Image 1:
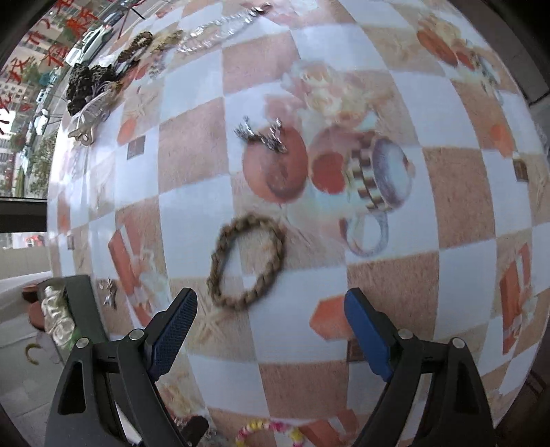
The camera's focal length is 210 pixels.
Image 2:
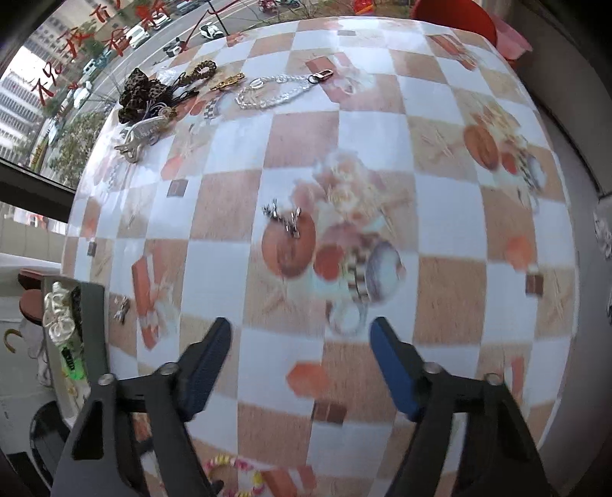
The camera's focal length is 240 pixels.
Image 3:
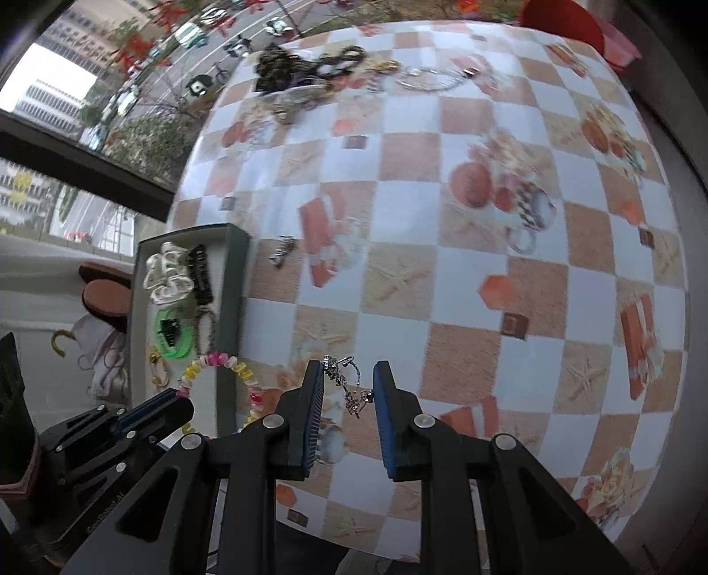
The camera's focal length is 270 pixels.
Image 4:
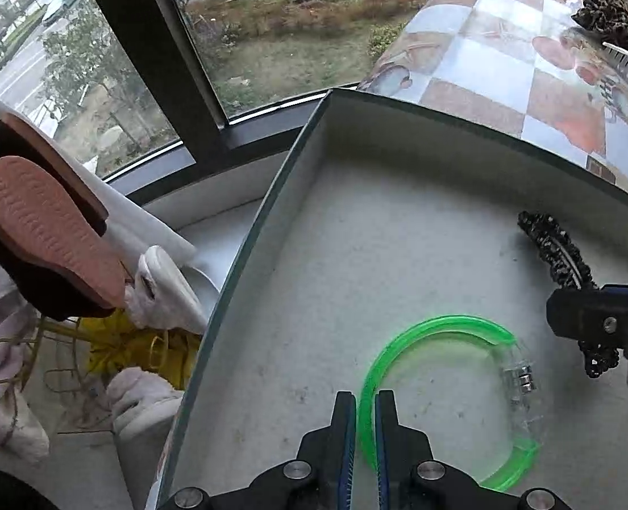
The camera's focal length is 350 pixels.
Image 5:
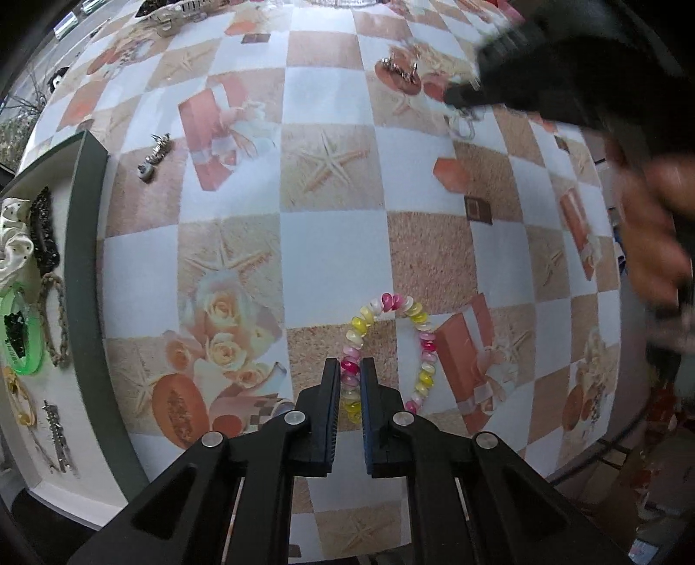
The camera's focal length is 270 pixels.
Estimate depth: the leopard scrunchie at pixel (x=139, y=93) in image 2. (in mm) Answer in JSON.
{"result_mm": 224}
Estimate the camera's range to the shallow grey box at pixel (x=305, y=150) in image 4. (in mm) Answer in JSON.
{"result_mm": 148}
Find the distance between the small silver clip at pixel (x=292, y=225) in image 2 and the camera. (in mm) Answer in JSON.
{"result_mm": 180}
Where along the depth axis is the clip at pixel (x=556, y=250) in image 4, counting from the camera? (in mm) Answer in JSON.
{"result_mm": 131}
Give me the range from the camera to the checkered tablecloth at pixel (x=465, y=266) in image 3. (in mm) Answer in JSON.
{"result_mm": 220}
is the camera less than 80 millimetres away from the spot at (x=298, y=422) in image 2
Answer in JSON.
{"result": false}
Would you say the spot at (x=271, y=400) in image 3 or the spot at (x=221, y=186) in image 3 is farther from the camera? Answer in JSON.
{"result": "spot at (x=221, y=186) in image 3"}
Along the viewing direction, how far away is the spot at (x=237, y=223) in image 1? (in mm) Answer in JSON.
{"result_mm": 130}
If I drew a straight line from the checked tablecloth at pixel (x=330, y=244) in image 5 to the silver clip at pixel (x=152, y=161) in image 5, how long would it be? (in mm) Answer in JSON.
{"result_mm": 133}
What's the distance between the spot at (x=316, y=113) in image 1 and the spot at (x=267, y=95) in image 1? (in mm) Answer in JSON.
{"result_mm": 38}
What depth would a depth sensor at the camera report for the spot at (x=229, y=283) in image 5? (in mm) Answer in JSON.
{"result_mm": 131}
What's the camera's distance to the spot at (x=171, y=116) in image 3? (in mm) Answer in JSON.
{"result_mm": 2403}
